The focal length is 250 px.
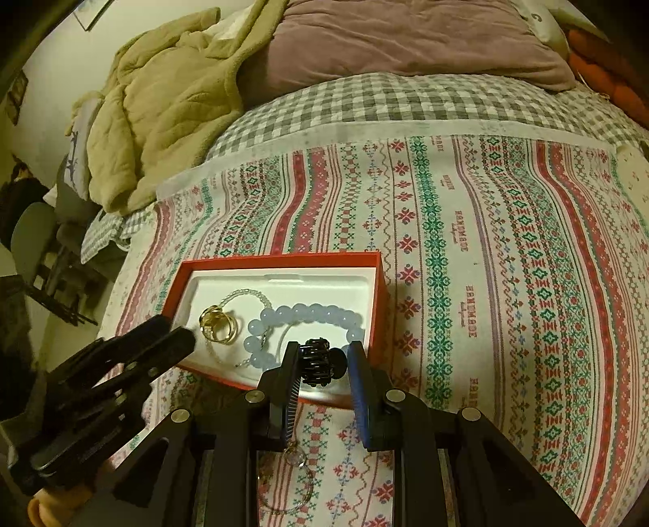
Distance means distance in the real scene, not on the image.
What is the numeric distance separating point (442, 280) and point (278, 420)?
160 mm

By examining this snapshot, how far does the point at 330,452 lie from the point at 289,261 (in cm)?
13.8

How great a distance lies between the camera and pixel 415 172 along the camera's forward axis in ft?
0.816

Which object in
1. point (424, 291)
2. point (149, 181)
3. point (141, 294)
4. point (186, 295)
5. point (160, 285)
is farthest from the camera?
point (149, 181)

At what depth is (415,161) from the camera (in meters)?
0.243

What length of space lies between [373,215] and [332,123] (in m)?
0.143

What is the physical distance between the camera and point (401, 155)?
24.5 centimetres

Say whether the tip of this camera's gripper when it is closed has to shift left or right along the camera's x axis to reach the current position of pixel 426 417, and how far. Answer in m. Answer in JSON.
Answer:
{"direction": "right", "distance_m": 0.030}

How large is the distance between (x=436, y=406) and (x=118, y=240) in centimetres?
79.8

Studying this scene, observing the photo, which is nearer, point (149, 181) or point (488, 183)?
point (488, 183)

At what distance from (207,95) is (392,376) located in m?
0.595

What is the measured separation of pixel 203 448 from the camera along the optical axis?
6.1cm

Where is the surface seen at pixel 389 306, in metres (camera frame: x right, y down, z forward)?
(0.049, 0.017, 0.189)

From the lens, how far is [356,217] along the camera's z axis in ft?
0.753

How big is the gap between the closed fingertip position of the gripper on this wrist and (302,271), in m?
0.067

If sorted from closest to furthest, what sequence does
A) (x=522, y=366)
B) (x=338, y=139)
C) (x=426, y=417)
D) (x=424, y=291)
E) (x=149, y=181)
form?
(x=426, y=417) < (x=522, y=366) < (x=424, y=291) < (x=338, y=139) < (x=149, y=181)

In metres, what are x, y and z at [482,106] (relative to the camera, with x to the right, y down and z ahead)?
(0.211, -0.240, 0.221)

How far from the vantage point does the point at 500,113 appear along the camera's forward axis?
21.0 centimetres

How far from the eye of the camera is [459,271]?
0.582ft

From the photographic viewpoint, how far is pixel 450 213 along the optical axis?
19.6 centimetres

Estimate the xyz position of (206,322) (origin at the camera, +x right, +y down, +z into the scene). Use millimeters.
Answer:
(-93, 29, 179)

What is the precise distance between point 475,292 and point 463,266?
0.023m

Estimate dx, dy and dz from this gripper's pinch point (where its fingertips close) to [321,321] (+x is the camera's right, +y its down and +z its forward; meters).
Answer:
(-0.003, -0.013, 0.031)

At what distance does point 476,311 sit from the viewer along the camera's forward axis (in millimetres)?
160

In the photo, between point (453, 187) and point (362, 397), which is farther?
point (453, 187)

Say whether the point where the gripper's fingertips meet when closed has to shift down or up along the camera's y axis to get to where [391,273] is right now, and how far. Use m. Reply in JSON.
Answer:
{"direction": "up", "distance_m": 0.046}

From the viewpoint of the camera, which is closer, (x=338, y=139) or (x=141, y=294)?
(x=338, y=139)
